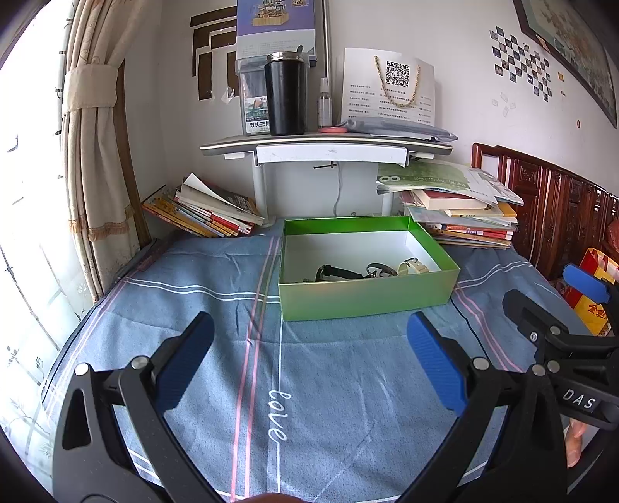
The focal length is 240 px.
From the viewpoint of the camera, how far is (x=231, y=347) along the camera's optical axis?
29.5cm

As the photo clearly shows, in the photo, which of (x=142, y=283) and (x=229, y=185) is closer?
(x=142, y=283)

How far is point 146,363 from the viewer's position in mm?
62

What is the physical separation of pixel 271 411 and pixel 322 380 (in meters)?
0.072

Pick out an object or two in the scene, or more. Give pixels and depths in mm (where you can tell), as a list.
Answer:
- small shelf (325, 145): 345 mm
- black mug (286, 93): 344 mm
- beige watch (414, 266): 351 mm
- black watch (335, 273): 420 mm
- open green box (368, 298): 322 mm
- dark band (381, 270)

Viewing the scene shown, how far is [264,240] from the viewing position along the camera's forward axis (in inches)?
21.35

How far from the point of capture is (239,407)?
21.5 centimetres

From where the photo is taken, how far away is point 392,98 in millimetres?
440

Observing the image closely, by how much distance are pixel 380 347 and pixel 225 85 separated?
697mm

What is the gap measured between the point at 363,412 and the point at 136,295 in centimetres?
44.5

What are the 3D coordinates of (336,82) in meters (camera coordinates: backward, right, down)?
(-0.517, 0.071, -0.431)

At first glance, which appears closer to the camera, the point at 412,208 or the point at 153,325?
the point at 153,325

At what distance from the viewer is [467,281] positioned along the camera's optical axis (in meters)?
0.388

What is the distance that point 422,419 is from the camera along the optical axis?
19.0cm

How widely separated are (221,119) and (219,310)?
510 millimetres

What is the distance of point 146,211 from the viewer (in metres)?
0.509

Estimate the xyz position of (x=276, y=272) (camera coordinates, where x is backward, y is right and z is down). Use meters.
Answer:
(-0.447, -0.062, 0.050)

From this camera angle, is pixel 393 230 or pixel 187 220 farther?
pixel 187 220
